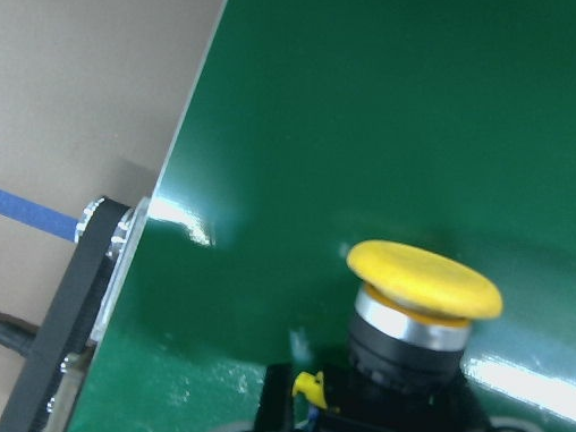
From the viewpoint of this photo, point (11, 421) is 18.1 cm away.
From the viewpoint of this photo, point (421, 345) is 11.7 cm away.
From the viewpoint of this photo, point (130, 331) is 16.0 cm away.
